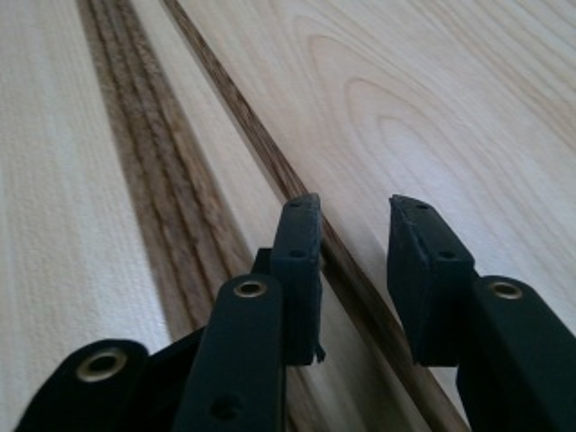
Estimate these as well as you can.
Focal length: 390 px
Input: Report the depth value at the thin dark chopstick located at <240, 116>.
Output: about 5.7 in
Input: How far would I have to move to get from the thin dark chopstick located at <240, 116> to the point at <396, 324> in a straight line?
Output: about 3.5 in
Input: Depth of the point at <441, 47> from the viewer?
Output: about 5.8 in
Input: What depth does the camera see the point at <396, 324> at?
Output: about 4.0 in
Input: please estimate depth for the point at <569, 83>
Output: about 5.1 in
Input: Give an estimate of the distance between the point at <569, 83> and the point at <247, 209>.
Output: about 4.8 in
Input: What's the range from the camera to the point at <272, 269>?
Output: about 2.9 in
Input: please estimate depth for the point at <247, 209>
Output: about 4.9 in
